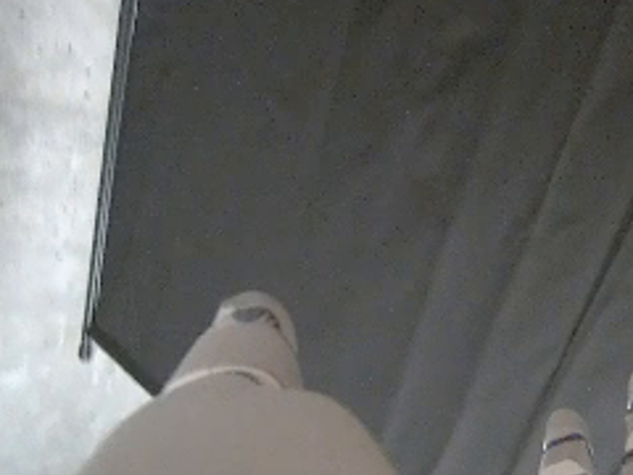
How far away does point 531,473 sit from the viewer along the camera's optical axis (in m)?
0.555

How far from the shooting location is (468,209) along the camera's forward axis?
60.7 cm

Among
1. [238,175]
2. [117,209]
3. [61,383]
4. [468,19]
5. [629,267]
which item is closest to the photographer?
[629,267]

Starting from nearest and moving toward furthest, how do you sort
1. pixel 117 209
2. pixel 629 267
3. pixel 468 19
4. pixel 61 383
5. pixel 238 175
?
pixel 629 267
pixel 468 19
pixel 238 175
pixel 117 209
pixel 61 383

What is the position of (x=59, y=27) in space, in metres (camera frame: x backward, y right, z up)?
(-1.008, -0.338, 0.255)

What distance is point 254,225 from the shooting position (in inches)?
32.19

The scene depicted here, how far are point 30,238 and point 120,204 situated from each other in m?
0.181

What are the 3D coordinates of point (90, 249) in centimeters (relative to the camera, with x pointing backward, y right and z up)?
(-115.4, -36.9, -3.1)

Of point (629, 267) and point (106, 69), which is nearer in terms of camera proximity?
point (629, 267)

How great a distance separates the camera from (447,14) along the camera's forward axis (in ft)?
2.045

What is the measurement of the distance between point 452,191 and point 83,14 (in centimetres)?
65.1

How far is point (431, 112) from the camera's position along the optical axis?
0.636m

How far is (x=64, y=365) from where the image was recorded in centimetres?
119.8

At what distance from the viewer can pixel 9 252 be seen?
1.069 m

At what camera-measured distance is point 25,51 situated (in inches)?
38.96

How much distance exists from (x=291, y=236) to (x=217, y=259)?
141 millimetres

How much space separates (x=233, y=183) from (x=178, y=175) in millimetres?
107

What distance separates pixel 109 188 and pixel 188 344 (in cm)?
25.3

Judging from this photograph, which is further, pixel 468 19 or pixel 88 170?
pixel 88 170

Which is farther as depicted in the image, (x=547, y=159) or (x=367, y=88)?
(x=367, y=88)

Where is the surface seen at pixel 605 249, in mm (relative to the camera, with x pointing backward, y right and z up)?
(-509, 268, -5)

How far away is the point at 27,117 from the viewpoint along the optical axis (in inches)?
40.26

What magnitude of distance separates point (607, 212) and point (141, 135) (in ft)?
2.229
